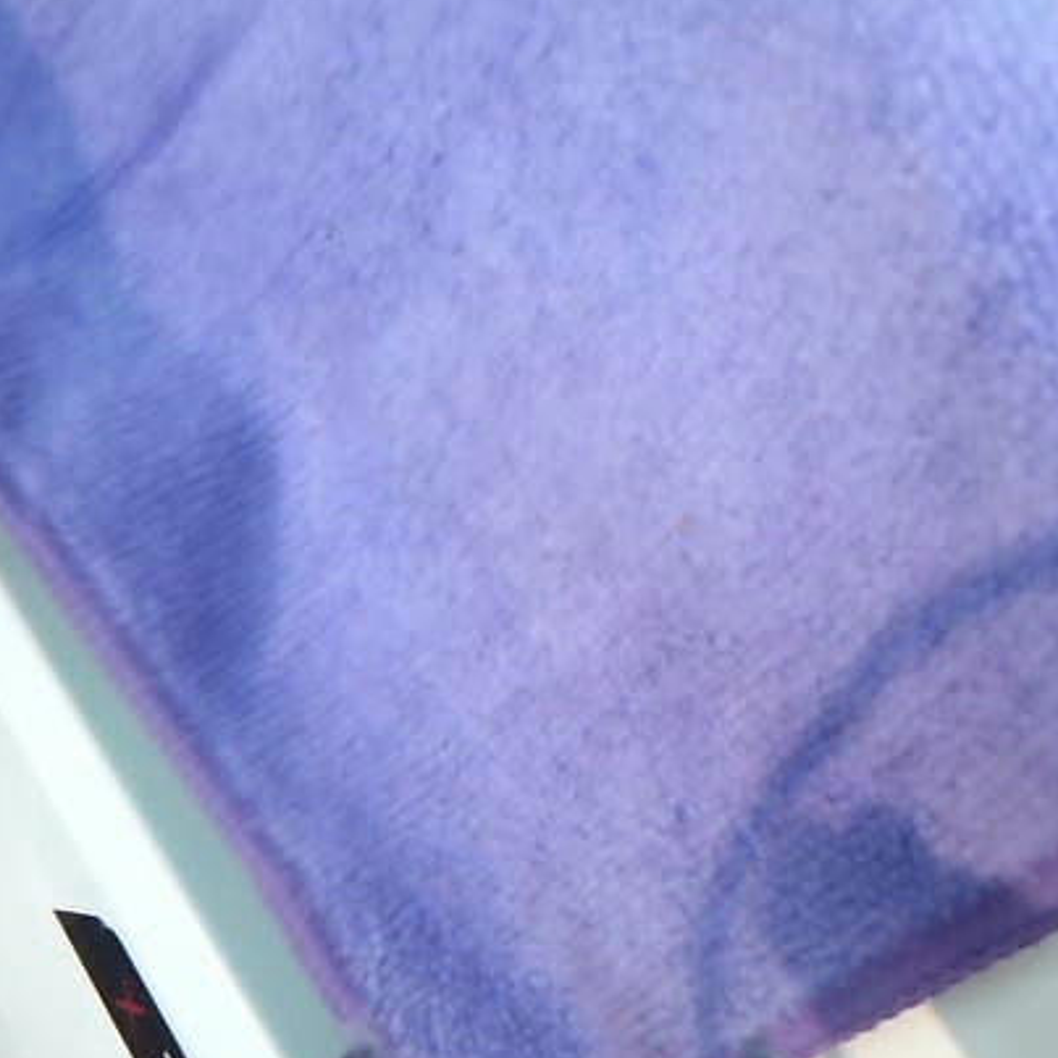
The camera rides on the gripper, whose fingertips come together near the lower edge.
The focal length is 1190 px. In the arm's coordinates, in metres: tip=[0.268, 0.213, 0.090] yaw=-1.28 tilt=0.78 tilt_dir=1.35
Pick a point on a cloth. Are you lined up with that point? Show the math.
Cloth: pixel (718, 484)
Spot straight below the gripper: (888, 860)
Gap right in the picture ≈ -0.025 m
Gap up in the picture ≈ 0.040 m
Picture right, in the arm's axes = (cos(yaw), sin(yaw)) = (cos(-1.28), sin(-1.28)) = (0.287, -0.958)
Picture up, in the arm's axes = (-sin(yaw), cos(yaw)) = (0.958, 0.287)
Move = gap right · picture right + gap up · picture up = -0.025 · (0.287, -0.958) + 0.040 · (0.958, 0.287) = (0.031, 0.035) m
Goal = tip + move = (0.268, 0.213) + (0.031, 0.035) = (0.299, 0.248) m
Distance to move = √(0.031² + 0.035²) = 0.047 m
Lined up (within 0.02 m)? 0.047 ≥ 0.02, so no
